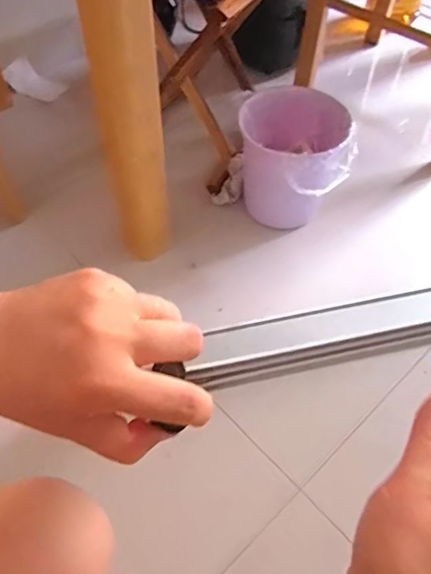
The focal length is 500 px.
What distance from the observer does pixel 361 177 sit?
110.8 cm

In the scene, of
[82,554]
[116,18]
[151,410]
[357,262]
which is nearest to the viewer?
[151,410]

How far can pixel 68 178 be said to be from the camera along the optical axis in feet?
3.986

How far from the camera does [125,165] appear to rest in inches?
31.13

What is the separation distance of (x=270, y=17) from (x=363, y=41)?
0.320 meters

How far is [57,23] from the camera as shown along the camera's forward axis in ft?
4.188

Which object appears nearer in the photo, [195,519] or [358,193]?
[195,519]

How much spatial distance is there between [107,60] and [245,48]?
836mm

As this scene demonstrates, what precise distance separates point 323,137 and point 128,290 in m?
0.885

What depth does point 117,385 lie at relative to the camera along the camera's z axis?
0.699 feet

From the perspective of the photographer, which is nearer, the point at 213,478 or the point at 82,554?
the point at 82,554

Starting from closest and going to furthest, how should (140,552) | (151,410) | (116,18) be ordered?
(151,410) < (116,18) < (140,552)

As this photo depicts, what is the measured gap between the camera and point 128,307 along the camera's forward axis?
0.232 m

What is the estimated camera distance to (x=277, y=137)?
1.009 metres

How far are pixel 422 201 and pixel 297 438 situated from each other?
626 millimetres

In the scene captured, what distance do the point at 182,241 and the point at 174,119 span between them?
0.376 meters

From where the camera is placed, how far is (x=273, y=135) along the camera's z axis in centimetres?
100.5

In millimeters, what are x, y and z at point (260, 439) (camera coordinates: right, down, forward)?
(70, 241, 786)

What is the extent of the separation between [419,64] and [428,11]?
177 millimetres

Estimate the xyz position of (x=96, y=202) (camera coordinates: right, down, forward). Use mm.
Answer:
(-301, -214, 1243)

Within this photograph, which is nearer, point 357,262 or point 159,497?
point 159,497

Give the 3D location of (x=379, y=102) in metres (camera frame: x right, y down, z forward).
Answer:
(0.507, -0.571, 1.530)

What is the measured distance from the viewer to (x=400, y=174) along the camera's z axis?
3.757 feet
